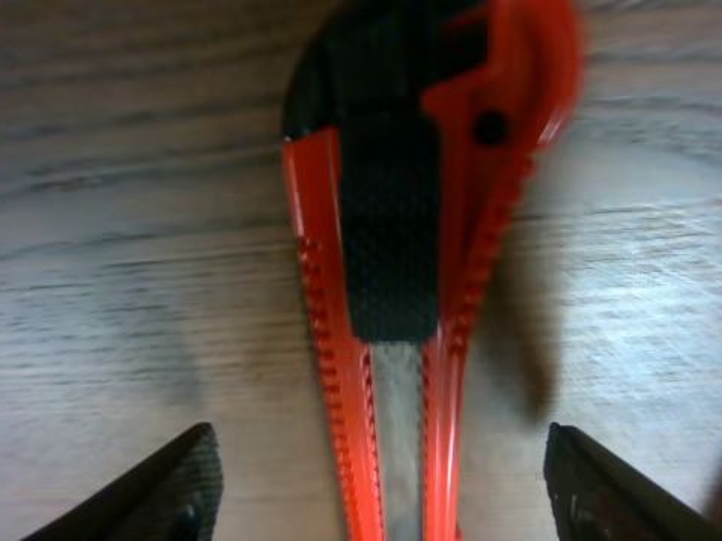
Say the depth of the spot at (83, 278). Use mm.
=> 91
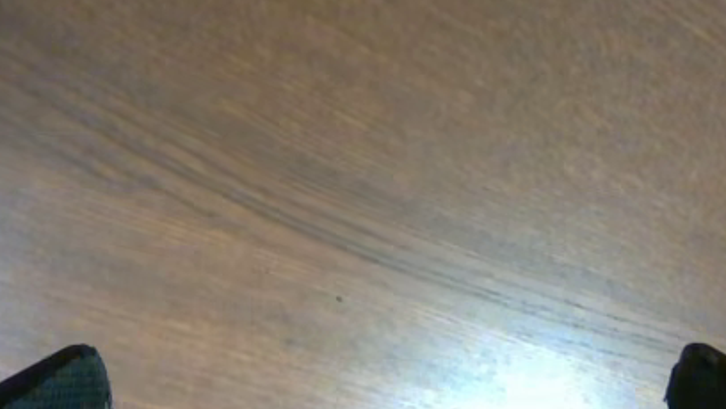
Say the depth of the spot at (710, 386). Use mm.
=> 83
